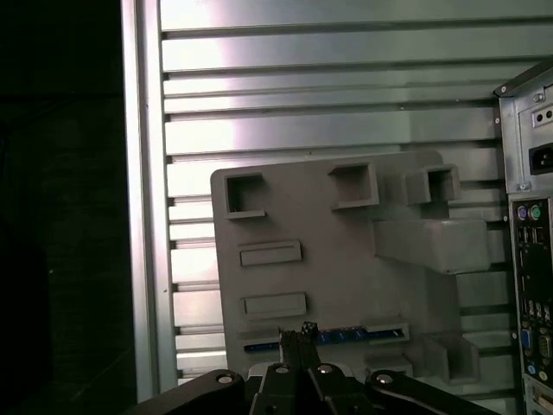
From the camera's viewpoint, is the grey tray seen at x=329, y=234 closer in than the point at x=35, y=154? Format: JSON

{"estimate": true}

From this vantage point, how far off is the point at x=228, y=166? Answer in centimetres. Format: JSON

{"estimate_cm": 32.0}

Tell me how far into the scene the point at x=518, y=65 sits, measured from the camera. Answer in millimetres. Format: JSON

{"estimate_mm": 330}

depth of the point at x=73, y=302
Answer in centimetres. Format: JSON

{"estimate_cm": 113.4}

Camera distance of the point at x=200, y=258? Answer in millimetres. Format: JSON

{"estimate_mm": 316}

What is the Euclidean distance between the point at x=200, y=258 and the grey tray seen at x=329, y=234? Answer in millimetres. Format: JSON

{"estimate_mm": 120}

